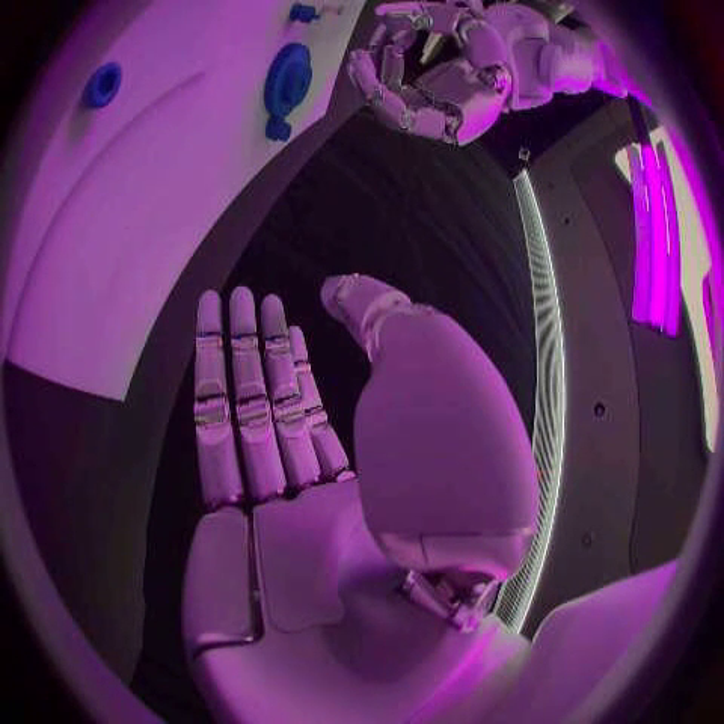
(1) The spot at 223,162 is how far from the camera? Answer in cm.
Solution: Maybe 10.9 centimetres.
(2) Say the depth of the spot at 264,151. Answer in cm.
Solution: Maybe 15.2 centimetres.
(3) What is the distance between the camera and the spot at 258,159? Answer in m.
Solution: 0.150 metres from the camera.
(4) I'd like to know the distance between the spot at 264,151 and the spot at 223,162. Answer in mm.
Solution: Approximately 65 millimetres.
